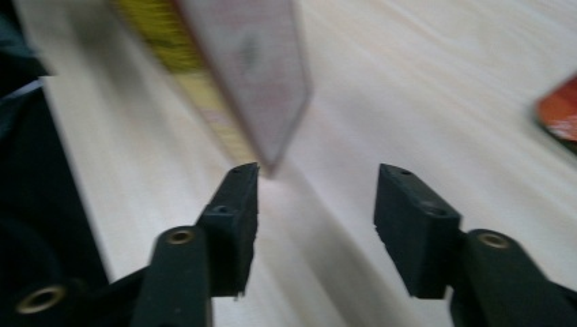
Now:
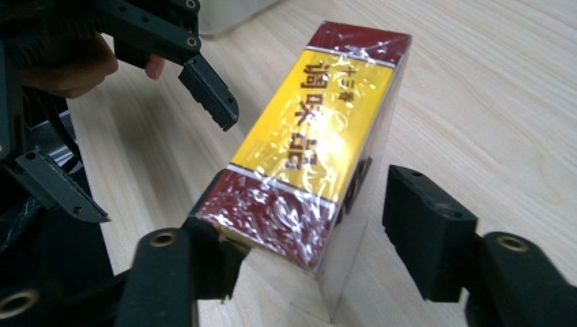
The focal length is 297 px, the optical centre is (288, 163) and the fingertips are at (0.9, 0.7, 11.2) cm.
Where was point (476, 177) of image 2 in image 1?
[421, 50]
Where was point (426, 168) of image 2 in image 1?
[373, 46]
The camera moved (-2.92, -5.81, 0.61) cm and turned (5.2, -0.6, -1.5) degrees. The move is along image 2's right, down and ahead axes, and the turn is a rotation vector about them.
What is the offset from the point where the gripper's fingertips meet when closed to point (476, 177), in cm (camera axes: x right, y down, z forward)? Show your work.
In image 1: (421, 50)
Lens distortion: small
With the camera's turn undone = (421, 50) rotated by (-5.2, 0.6, 1.5) degrees = (423, 83)
Shift in y = 83 - 177 = -94 px
Pixels from centre = 83 - 163 = -80 px
Depth = (focal length · move down - pixels from centre · move ahead) / shift = (297 · (-5.81) - (-80) · 0.61) / (-94) = (-1725.57 - (-48.8)) / (-94) = -1676.77 / (-94) = 17.8 cm
Right of the camera ≈ 11.4 cm
Down from the camera ≈ 0.9 cm
From the fingertips = (right, down, depth) - fingertips = (11.4, 0.9, 17.8) - (0.9, 0.7, 11.2) = (10.5, 0.2, 6.6) cm
Between the fingers? no
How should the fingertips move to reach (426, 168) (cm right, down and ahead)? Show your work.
In image 1: (373, 46)
Lens distortion: small
With the camera's turn undone = (373, 46) rotated by (-5.2, 0.6, 1.5) degrees = (376, 78)
Shift in y = 78 - 168 = -90 px
Pixels from centre = 78 - 163 = -85 px
Depth = (focal length · move down - pixels from centre · move ahead) / shift = (297 · (-5.81) - (-85) · 0.61) / (-90) = (-1725.57 - (-51.85)) / (-90) = -1673.72 / (-90) = 18.6 cm
Right of the camera = (x - centre x) · depth / focal length = (426 - 288) · 18.6 / 297 = 8.6 cm
Down from the camera = (y - centre y) · depth / focal length = (168 - 163) · 18.6 / 297 = 0.3 cm
From the fingertips = (right, down, depth) - fingertips = (8.6, 0.3, 18.6) - (0.9, 0.7, 11.2) = (7.7, -0.4, 7.4) cm
Between the fingers? no
